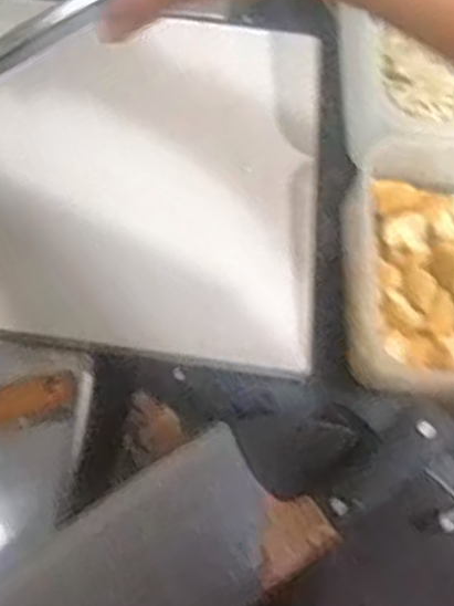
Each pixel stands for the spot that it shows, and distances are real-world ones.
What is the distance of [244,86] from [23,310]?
22.2 centimetres

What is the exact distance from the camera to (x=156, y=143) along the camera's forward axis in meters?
0.583

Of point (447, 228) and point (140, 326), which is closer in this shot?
point (140, 326)

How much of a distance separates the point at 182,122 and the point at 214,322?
147 millimetres

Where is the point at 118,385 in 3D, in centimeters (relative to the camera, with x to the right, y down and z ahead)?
(-7.0, 5.1, 54.8)

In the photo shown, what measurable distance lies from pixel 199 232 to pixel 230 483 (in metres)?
0.165

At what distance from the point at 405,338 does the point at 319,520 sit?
13.4 cm

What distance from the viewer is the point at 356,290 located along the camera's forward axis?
0.569m

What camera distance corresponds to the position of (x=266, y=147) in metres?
0.584

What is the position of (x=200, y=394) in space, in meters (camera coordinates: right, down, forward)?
(-0.018, 0.055, 0.549)

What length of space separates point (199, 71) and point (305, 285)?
0.566 feet

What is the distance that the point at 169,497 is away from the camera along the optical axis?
0.493 meters

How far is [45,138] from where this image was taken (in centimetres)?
56.6

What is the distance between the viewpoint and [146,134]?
58.5 centimetres

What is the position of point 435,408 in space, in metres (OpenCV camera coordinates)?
(0.131, 0.064, 0.573)

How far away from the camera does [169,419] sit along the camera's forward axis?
548mm

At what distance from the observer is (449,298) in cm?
58.4

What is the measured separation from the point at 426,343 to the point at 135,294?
0.190 m

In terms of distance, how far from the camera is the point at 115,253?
0.557 m
